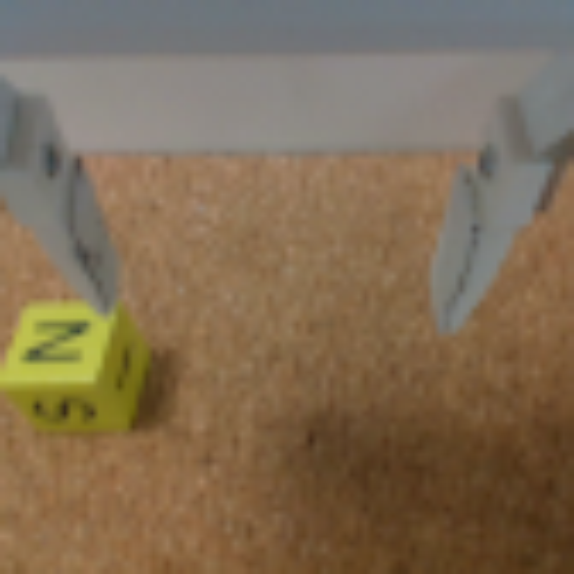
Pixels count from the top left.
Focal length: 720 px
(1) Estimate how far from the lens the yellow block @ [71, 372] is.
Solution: Around 9.2 inches
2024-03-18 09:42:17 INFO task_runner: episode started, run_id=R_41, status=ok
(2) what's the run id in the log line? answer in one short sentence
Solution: the run id is R_41.
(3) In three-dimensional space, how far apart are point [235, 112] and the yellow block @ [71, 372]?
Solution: Around 5.9 inches
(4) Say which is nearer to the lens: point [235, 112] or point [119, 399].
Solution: Point [119, 399]
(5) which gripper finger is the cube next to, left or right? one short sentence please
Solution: the cube is next to the left finger.
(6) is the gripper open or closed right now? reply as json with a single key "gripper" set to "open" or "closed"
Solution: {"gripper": "open"}
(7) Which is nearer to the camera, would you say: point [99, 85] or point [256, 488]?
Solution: Point [256, 488]
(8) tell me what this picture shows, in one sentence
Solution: a two-fingered gripper is spread apart over a brown, cork-like surface, with a yellow lettered cube near the left finger.
